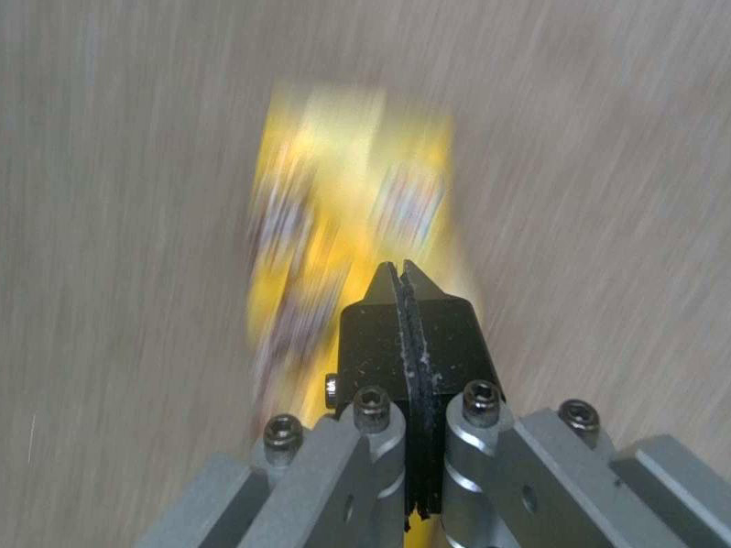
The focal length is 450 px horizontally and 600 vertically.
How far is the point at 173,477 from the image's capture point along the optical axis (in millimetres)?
155

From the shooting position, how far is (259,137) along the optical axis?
189 mm

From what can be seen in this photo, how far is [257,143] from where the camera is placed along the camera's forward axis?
0.618 ft

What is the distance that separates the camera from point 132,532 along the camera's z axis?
0.150 meters

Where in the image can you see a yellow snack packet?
[348, 182]
